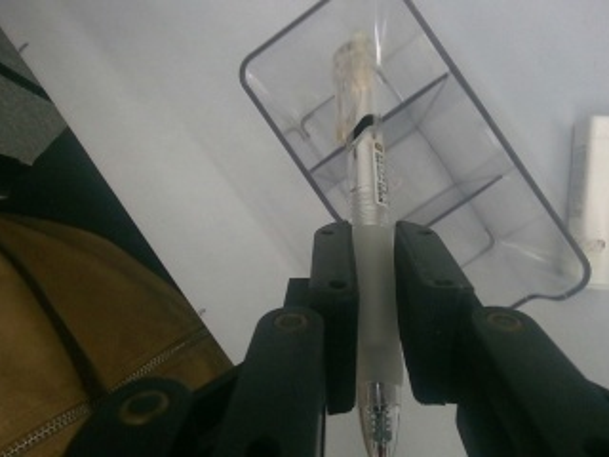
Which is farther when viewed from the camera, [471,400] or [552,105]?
[552,105]

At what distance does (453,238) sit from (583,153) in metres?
0.08

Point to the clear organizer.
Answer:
(533, 229)

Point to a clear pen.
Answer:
(366,179)

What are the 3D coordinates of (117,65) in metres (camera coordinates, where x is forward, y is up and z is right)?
(0.252, 0.097, -0.112)

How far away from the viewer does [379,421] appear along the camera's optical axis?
0.09 m

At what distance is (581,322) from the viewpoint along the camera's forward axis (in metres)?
0.23

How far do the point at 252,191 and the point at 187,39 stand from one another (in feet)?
0.32

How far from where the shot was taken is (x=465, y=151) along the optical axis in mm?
228

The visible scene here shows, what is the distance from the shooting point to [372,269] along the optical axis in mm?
97

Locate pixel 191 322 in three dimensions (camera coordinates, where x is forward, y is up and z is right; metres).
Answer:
(0.340, -0.076, -0.091)

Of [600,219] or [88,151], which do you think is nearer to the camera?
[600,219]

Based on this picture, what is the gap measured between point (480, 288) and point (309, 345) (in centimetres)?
19.6

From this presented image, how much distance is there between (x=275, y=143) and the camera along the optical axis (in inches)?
9.58

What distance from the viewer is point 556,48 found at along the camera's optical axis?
0.22m

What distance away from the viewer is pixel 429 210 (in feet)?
0.77

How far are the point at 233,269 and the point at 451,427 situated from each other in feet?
0.53

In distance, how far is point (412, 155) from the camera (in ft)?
0.76
